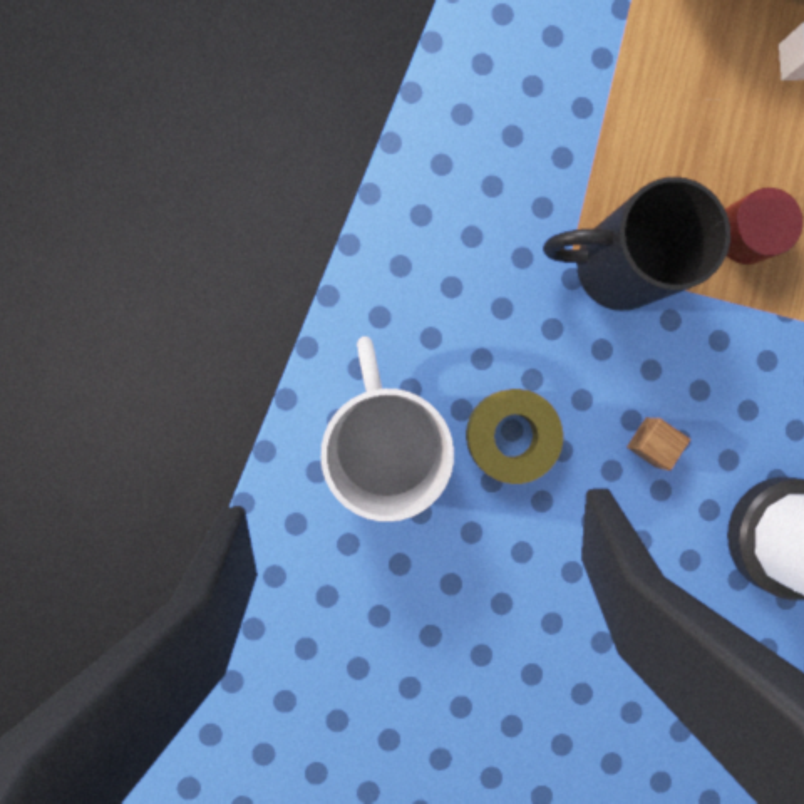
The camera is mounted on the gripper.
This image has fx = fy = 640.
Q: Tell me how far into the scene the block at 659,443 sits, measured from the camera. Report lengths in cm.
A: 45.7cm from the camera.
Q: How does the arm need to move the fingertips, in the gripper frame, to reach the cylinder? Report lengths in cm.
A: The cylinder is 25.3cm right, 1.2cm up and 34.0cm forward.
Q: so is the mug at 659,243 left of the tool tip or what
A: no
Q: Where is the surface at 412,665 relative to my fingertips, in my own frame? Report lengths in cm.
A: Go 0.2cm left, 28.5cm down and 22.3cm forward.
